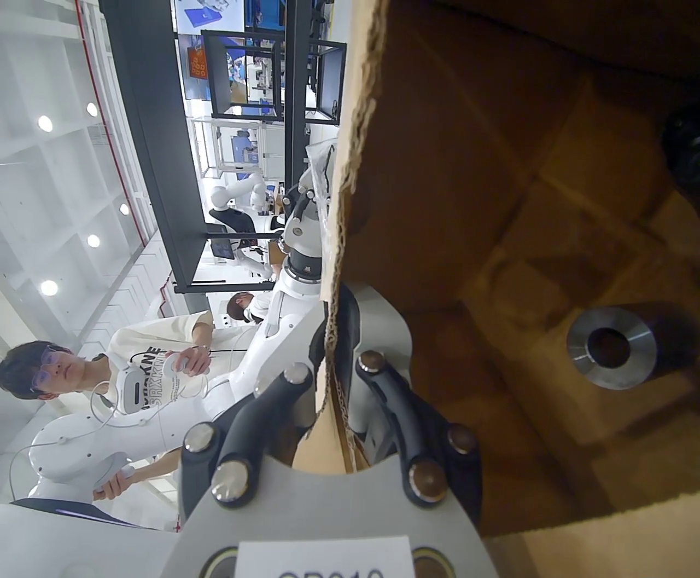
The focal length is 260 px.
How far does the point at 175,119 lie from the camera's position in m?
0.675

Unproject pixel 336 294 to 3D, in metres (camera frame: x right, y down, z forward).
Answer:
(-0.003, 0.001, 0.101)

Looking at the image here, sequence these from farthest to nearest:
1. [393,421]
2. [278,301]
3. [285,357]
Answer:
[278,301] → [285,357] → [393,421]

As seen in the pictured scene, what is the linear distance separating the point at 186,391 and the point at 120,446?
1.415 ft

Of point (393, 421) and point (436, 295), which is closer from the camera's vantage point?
point (393, 421)

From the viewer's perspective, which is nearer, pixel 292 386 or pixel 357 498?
pixel 357 498

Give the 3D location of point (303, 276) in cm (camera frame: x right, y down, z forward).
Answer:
(-5.3, -2.1, 35.4)

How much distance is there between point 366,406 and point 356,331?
0.024m

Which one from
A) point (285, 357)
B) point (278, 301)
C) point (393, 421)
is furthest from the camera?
point (278, 301)

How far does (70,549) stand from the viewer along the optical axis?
0.297 metres

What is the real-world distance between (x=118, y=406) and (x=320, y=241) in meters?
0.969

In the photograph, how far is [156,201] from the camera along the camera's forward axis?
607 mm

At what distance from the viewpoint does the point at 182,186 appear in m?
0.731

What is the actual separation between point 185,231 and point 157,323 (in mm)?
388

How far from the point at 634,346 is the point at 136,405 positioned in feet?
3.759

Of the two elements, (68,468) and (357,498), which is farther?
(68,468)

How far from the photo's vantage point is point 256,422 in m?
0.068

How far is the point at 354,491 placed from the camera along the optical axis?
2.25 inches

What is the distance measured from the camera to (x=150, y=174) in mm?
572

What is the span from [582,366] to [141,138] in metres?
0.767

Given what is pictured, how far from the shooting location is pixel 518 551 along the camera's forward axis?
0.063 metres

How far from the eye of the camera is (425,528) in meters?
0.052

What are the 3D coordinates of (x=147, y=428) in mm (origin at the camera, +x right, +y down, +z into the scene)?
(-355, 243, 477)
